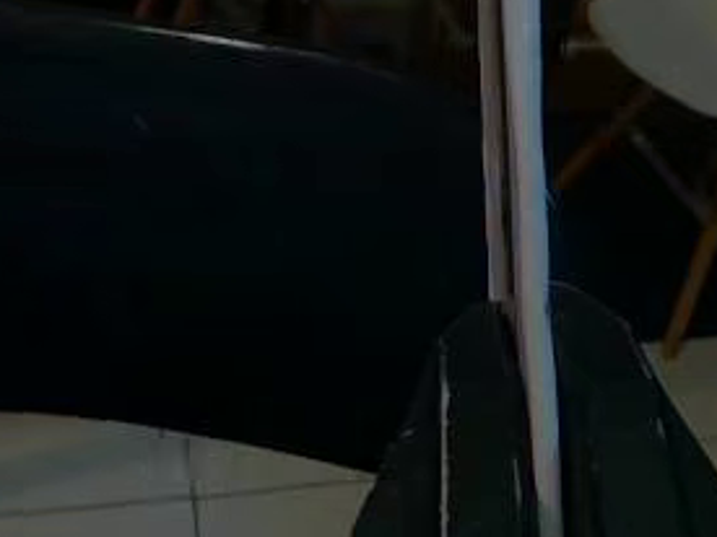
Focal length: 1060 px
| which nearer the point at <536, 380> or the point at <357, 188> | The point at <536, 380> |
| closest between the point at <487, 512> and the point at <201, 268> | The point at <487, 512> |
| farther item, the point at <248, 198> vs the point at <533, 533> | The point at <248, 198> |
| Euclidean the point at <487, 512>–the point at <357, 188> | 15 inches |
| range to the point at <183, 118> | 18 inches |
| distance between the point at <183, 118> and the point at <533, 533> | 16 inches |
